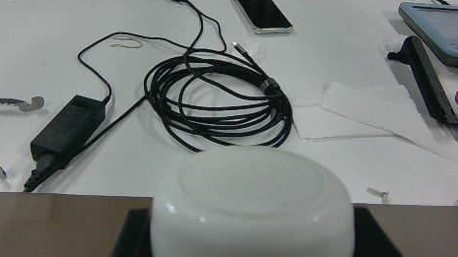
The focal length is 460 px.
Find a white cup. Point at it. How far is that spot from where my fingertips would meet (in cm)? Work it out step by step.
Where the fingertips would meet: pixel (246, 230), depth ≈ 16.0 cm
White cup: pixel (253, 223), depth ≈ 11.1 cm
Forward = object depth − fingertip depth = 11.1 − 16.0 = -4.9 cm
Right of the fingertips ≈ -0.2 cm
Down from the fingertips ≈ -2.0 cm
Total distance = √(forward² + right² + down²) = √((-4.9)² + (-0.2)² + (-2.0)²) = 5.3 cm
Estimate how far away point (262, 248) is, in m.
0.108
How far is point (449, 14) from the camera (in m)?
0.959
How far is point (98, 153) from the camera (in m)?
0.587
